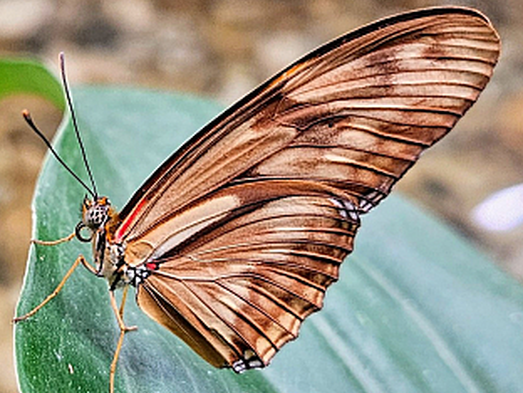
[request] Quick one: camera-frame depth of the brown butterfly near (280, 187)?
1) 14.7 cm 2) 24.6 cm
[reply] 1)
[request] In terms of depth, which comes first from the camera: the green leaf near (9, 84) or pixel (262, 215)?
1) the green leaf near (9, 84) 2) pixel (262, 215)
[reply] 2)
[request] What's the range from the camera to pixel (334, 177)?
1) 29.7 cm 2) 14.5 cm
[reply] 2)
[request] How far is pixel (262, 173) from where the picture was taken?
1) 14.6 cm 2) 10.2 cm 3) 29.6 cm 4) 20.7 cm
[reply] 1)
